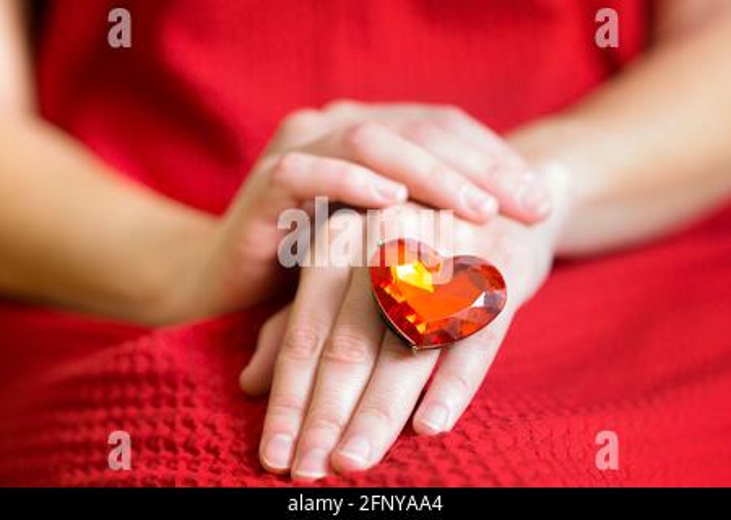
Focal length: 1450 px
Operator: What distance is the red heart-shaped gemstone seen at (434,293) from the camera at, in cm? Roughly is fine. Reply in plain English.
Robot: The z-distance from the camera to the red heart-shaped gemstone seen at (434,293) is 51 centimetres.
Operator: How far is the point at (684,127) from where the picture was taken, in cm? Roughly is fine. Reply in plain English.
Robot: The point at (684,127) is at a depth of 66 centimetres.
Operator: If I'm looking through this camera, how far away is the point at (194,166), in cm? Roughly is fine. Reply in plain English.
Robot: The depth of the point at (194,166) is 71 centimetres.
Operator: What's the z-distance of the point at (255,73) from the camera, in cm? Roughly is fine. Reply in plain English.
Robot: The point at (255,73) is at a depth of 70 centimetres.
Operator: Please report the distance between the lens and the point at (182,181). I need it in cm. Roughly is fine. Reply in plain English.
Robot: Looking through the camera, the point at (182,181) is about 71 centimetres away.
